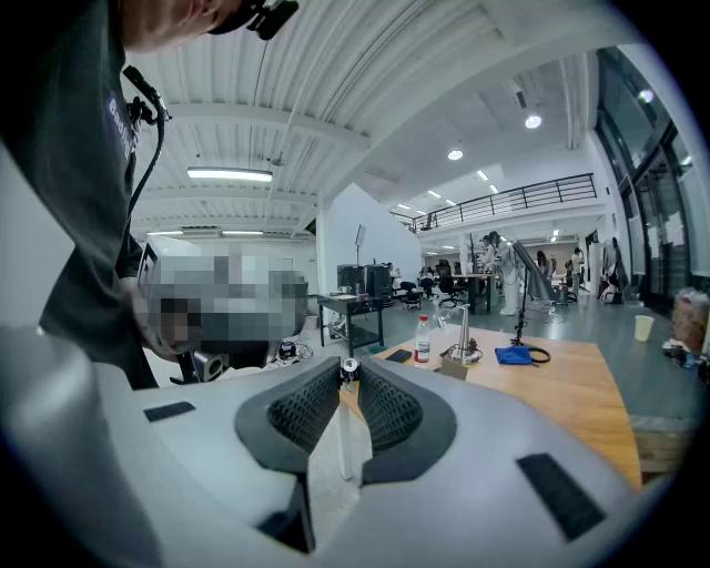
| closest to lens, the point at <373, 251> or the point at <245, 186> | the point at <245, 186> |
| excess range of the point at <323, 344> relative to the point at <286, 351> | 0.4 m |
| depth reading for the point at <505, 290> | 2.0 m |
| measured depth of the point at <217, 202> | 2.3 m |
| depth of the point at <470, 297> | 2.5 m |
